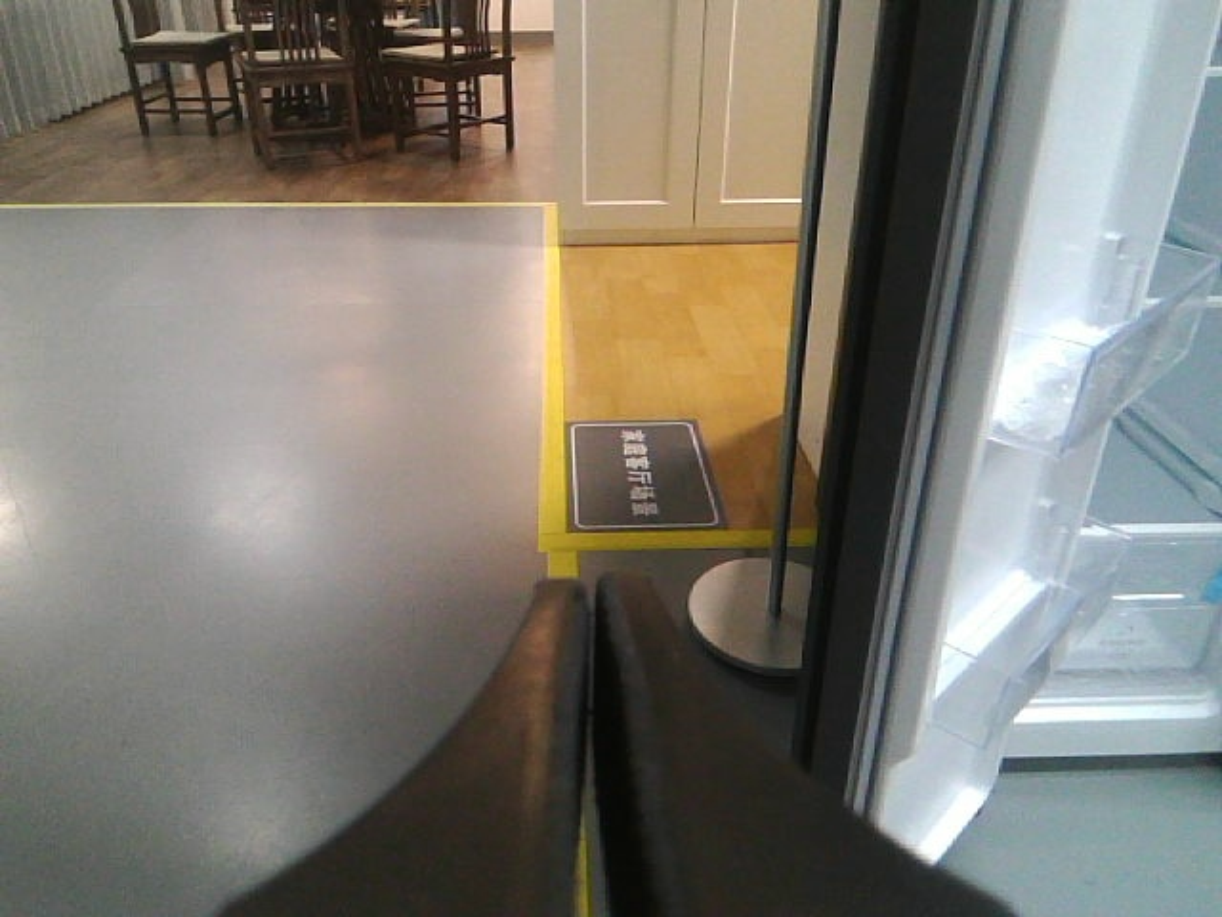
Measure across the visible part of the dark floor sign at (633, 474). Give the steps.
Physical size ~ 28.9 cm
Opposite edges: (572, 476), (712, 473)
Size in pixels = sqrt((712 - 572)**2 + (476 - 473)**2) = 140 px
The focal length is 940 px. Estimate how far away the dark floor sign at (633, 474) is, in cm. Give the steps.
Distance from the camera = focal length * physical size / size in pixels = 940 * 28.9 / 140 = 194.0 cm
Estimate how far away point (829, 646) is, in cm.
78.5
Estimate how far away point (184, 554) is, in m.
1.729
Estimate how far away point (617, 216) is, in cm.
346.3
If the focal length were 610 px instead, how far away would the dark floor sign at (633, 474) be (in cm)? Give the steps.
Distance from the camera = focal length * physical size / size in pixels = 610 * 28.9 / 140 = 125.9 cm
